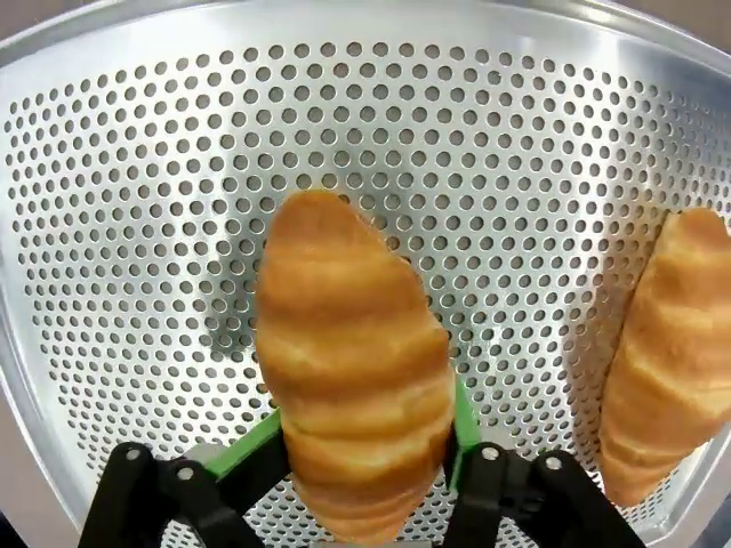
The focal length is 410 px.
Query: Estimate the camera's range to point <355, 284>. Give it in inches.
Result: 3.9 inches
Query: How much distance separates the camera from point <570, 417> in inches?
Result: 6.5 inches
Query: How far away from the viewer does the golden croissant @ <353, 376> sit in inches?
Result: 3.9 inches
